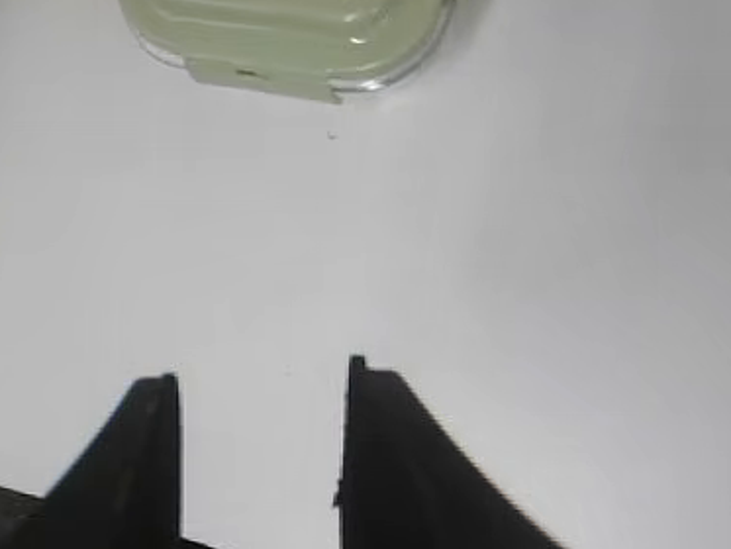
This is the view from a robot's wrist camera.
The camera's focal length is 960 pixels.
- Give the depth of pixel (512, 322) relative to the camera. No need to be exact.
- 30 cm.
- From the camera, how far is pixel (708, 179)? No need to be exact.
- 30 cm.
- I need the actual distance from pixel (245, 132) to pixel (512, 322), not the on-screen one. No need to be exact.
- 11 cm.
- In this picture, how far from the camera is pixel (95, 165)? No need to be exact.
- 34 cm.
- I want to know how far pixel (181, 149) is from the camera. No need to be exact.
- 33 cm.
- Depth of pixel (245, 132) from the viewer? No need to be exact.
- 33 cm.
